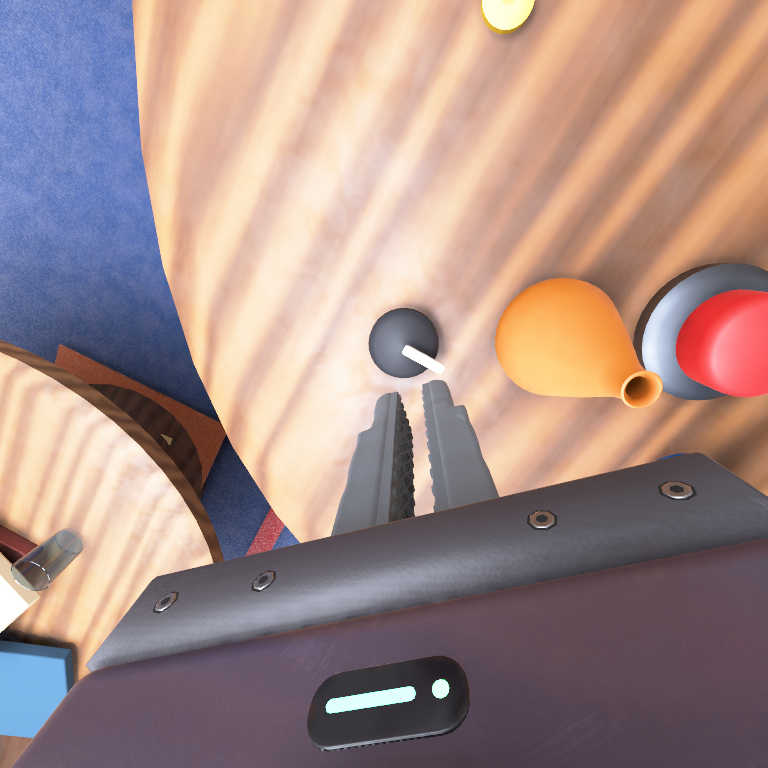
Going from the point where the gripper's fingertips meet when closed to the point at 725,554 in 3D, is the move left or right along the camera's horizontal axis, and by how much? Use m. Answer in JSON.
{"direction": "right", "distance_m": 0.026}

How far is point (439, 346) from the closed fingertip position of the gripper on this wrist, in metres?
0.140

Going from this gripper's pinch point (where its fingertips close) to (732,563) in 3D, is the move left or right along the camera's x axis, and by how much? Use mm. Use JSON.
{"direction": "right", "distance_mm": 26}

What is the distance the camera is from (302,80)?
0.260 m

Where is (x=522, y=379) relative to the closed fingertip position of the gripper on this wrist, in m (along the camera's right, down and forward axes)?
(0.089, -0.016, 0.106)

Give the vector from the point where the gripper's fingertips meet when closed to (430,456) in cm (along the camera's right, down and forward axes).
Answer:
(-0.2, 1.0, -6.9)

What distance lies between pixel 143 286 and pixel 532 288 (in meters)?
1.134

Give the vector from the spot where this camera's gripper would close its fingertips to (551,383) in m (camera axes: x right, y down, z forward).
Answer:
(0.096, -0.013, 0.072)

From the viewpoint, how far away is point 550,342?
247 mm

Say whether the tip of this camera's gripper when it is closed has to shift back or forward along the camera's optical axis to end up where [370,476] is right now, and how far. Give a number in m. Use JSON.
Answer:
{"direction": "back", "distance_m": 0.070}

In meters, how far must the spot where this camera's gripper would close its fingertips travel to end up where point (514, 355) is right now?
0.131

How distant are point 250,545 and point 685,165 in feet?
4.848

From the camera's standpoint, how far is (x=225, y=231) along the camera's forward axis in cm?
29.5

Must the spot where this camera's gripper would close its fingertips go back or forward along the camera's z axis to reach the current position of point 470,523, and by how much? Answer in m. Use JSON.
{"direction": "back", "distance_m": 0.117}

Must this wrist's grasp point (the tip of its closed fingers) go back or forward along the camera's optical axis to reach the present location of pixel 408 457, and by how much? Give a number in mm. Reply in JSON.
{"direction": "back", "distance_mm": 34}

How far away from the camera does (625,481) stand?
0.214ft

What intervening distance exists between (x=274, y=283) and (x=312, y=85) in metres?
0.136

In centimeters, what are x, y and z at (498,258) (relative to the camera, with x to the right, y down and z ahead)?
(8.6, -9.5, 29.0)

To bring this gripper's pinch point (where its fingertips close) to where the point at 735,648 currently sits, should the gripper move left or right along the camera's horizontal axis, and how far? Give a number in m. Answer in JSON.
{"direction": "right", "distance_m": 0.019}

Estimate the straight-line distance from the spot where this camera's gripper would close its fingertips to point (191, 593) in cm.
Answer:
12.6
